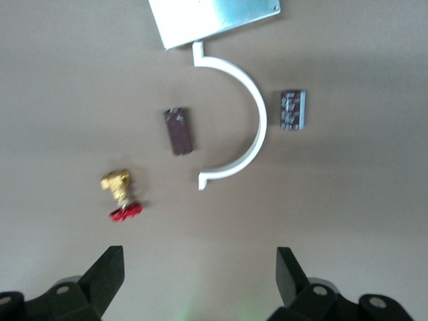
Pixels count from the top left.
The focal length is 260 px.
How far must I translate sideways so my jaws align with the red handle at (x=125, y=213)? Roughly is fine. -> Left 130 millimeters.
Measured only along the gripper's pointing direction, how far away from the fingertips is the red handle at (x=125, y=213)? Roughly is fine. -> 235 millimeters.
